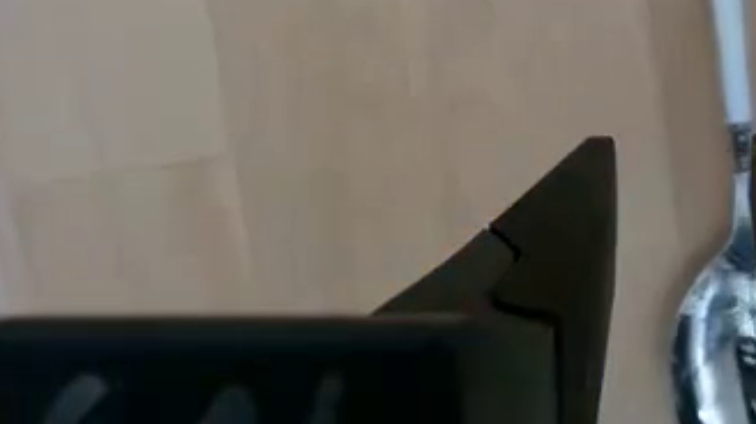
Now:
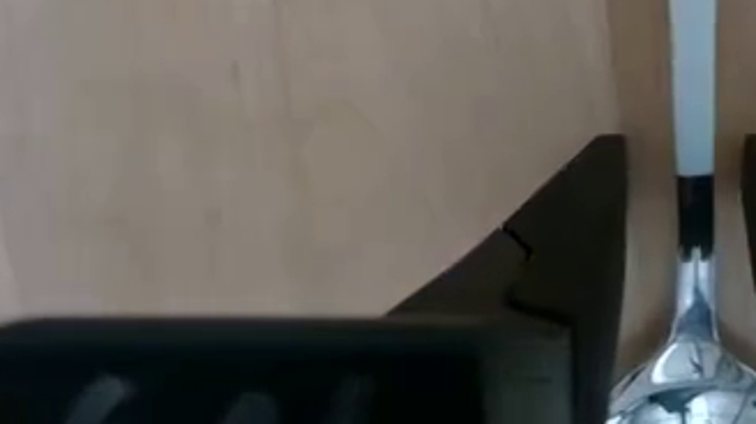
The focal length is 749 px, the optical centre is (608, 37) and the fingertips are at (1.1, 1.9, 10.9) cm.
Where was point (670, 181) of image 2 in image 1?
[721, 127]
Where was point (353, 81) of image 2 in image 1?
[485, 77]
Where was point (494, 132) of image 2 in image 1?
[580, 107]
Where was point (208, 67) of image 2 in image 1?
[386, 71]
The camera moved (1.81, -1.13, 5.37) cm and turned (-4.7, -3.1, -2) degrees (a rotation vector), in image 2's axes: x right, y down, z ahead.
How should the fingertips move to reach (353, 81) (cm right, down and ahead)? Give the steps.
Same point in image 1: (485, 77)
Lens distortion: small
With the camera's turn undone = (485, 77) rotated by (4.7, 3.1, 2) degrees = (526, 12)
Shift in x = 526 - 353 = 173 px
Pixels from centre = 526 - 608 = -82 px
Depth = (focal length * move right - pixels from centre * move ahead) / shift = (749 * 1.81 - (-82) * 5.37) / 173 = (1355.69 - (-440.34)) / 173 = 1796.03 / 173 = 10.4 cm
Right of the camera = (x - centre x) * depth / focal length = (353 - 608) * 10.4 / 749 = -3.5 cm
Down from the camera = (y - centre y) * depth / focal length = (81 - 37) * 10.4 / 749 = 0.6 cm
From the fingertips = (right, down, depth) - fingertips = (-3.5, 0.6, 10.4) - (1.1, 1.9, 10.9) = (-4.6, -1.3, -0.5) cm
Would closing now pinch that exact spot? maybe
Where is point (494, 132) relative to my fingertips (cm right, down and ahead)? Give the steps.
Same point in image 1: (580, 107)
Lens distortion: small
With the camera's turn undone = (580, 107) rotated by (4.7, 3.1, 2) degrees = (619, 45)
Shift in x = 619 - 494 = 125 px
Pixels from centre = 619 - 608 = 11 px
Depth = (focal length * move right - pixels from centre * move ahead) / shift = (749 * 1.81 - 11 * 5.37) / 125 = (1355.69 - 59.07) / 125 = 1296.62 / 125 = 10.4 cm
Right of the camera = (x - centre x) * depth / focal length = (494 - 608) * 10.4 / 749 = -1.6 cm
Down from the camera = (y - centre y) * depth / focal length = (132 - 37) * 10.4 / 749 = 1.3 cm
From the fingertips = (right, down, depth) - fingertips = (-1.6, 1.3, 10.4) - (1.1, 1.9, 10.9) = (-2.7, -0.6, -0.5) cm
Would closing now pinch that exact spot? maybe
